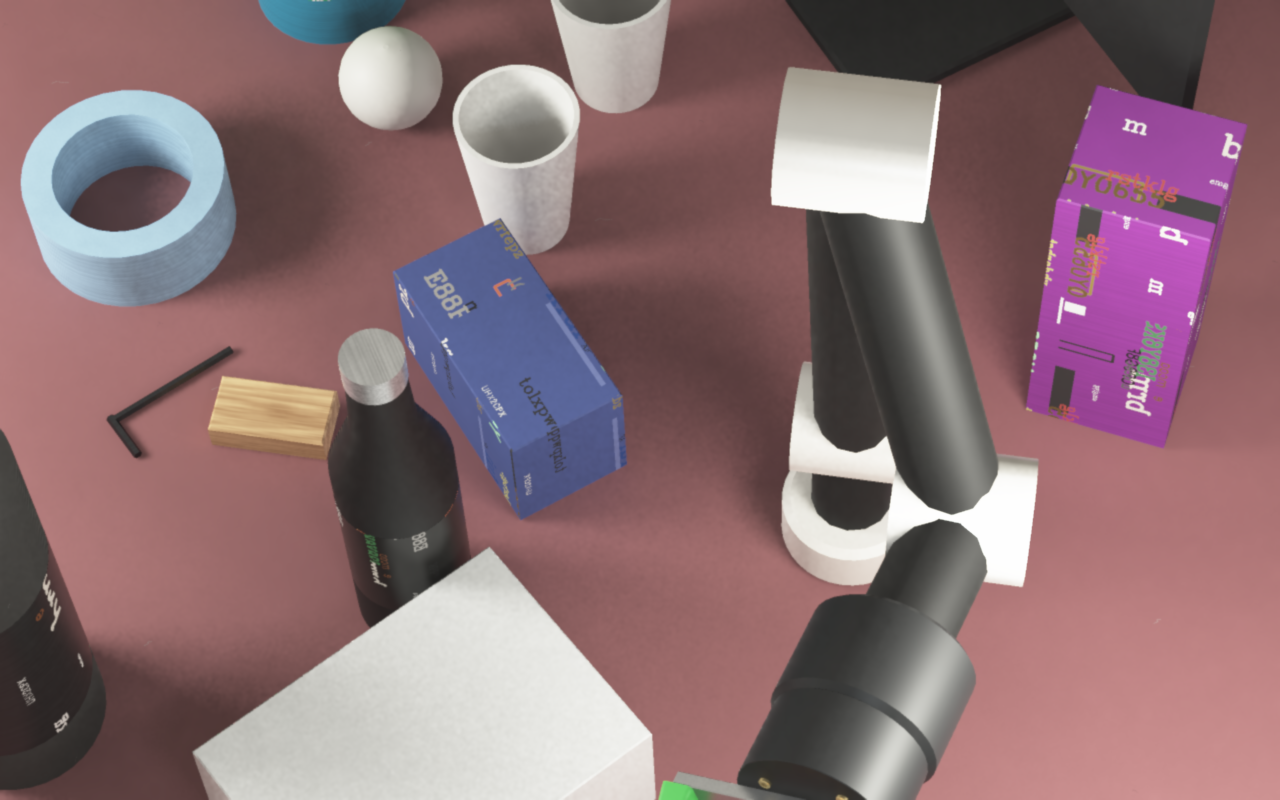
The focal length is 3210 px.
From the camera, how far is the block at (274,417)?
Approx. 5.5 feet
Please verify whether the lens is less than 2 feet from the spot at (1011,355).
Nope
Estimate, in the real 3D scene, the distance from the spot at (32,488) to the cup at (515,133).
Approx. 1.0 feet
